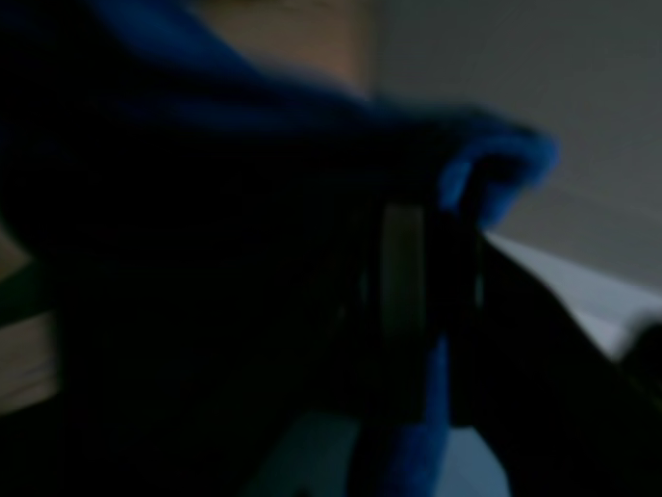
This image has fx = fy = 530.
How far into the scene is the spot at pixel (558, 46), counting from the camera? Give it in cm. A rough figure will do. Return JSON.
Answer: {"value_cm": 45}
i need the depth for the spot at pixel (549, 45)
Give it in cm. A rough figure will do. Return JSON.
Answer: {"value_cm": 45}
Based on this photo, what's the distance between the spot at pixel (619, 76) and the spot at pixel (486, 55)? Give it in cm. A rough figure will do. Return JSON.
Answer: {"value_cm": 12}
